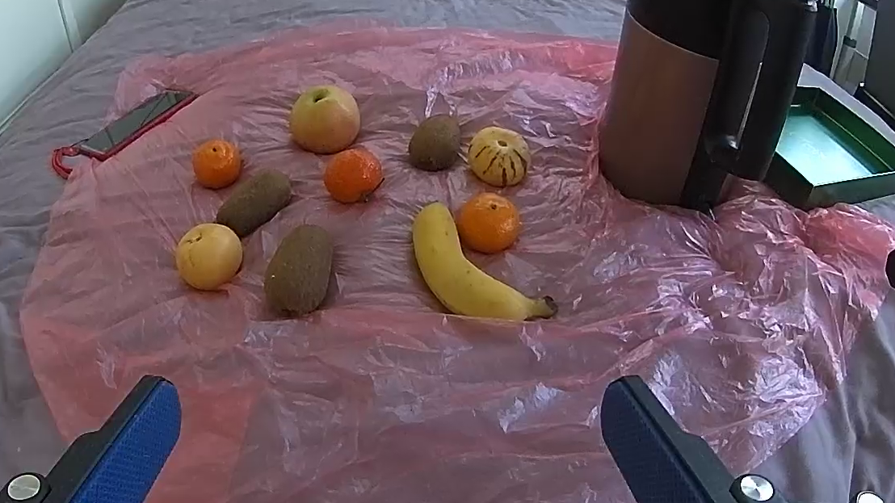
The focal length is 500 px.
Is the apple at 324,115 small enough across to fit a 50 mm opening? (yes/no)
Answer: No
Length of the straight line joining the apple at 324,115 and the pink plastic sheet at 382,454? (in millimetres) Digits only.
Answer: 317
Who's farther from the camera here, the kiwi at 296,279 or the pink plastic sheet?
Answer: kiwi
